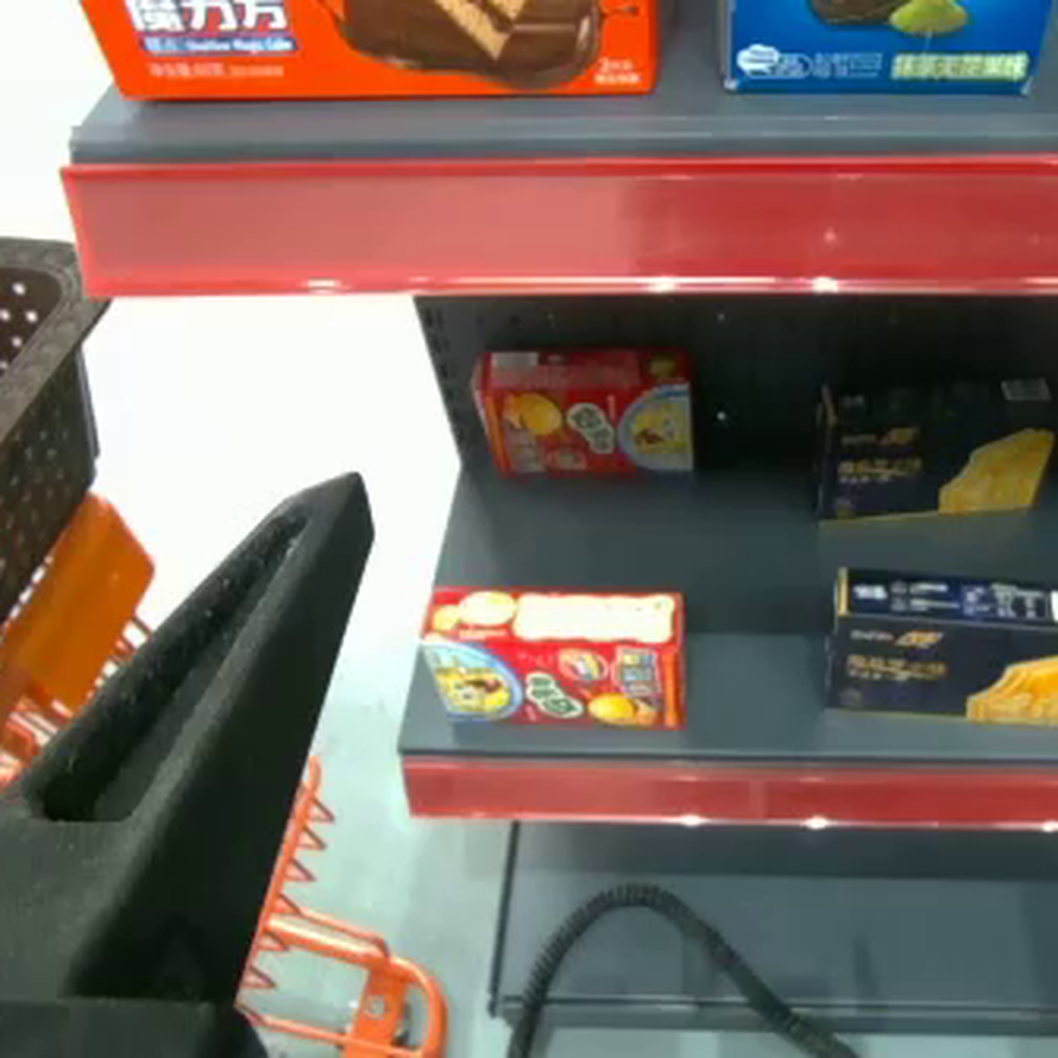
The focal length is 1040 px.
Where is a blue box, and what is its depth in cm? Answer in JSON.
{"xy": [801, 45], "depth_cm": 30.1}
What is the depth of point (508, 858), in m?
0.99
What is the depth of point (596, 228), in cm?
30.0
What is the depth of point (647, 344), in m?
0.71
